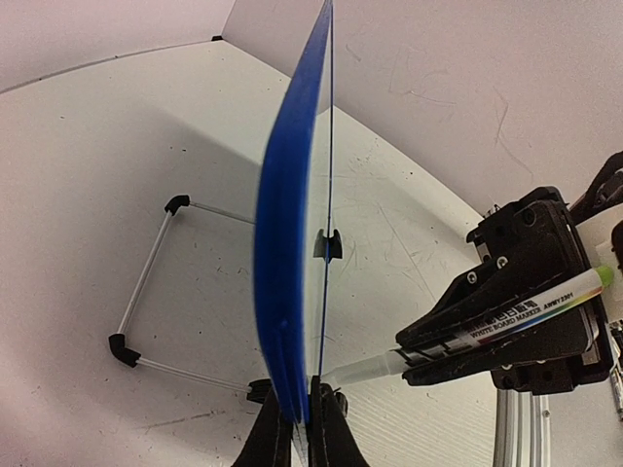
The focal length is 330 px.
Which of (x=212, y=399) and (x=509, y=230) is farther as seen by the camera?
(x=212, y=399)

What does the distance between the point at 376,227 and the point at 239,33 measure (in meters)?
0.583

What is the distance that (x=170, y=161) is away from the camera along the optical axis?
33.2cm

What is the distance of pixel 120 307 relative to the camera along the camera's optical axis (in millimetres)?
209

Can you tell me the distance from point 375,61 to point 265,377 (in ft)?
1.998

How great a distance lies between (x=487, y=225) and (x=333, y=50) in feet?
1.937

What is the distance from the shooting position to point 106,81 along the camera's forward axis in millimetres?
374

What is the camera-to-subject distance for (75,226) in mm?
230

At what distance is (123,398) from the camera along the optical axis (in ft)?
0.559

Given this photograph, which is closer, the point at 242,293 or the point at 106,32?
the point at 242,293

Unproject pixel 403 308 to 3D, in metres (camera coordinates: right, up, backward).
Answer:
(0.109, -0.089, -0.344)

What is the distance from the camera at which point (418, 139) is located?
2.130ft

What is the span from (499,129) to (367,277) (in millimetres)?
464

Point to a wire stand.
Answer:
[142, 277]

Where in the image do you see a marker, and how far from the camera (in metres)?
(506,319), 0.103 metres

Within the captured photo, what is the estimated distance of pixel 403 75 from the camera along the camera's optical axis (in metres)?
0.596

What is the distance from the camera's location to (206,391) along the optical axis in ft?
0.661

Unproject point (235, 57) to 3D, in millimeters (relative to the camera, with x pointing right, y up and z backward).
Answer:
(-141, 350, -614)

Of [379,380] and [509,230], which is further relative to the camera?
[379,380]
